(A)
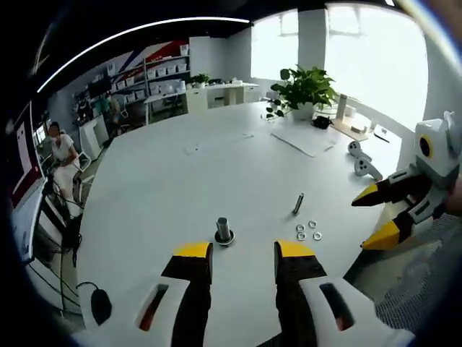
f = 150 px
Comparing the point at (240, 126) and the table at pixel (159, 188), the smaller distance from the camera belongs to the table at pixel (159, 188).
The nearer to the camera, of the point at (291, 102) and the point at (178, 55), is the point at (291, 102).
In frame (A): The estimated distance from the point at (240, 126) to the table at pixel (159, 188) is 0.5 meters.
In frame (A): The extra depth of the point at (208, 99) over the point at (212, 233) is 4.1 meters.
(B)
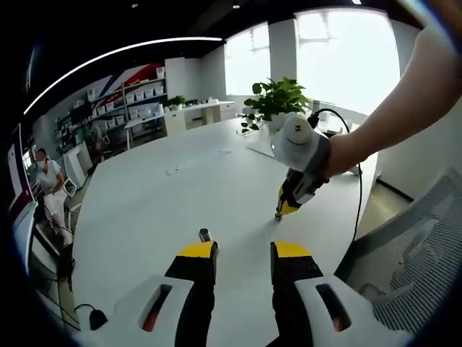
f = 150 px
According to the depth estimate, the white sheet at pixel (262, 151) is 0.7 meters from the camera.
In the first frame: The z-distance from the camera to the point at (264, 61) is 2.9 meters.
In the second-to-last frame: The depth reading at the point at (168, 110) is 3.7 meters.
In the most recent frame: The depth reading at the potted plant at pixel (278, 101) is 0.8 meters.
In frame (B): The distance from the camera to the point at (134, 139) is 3.8 meters.
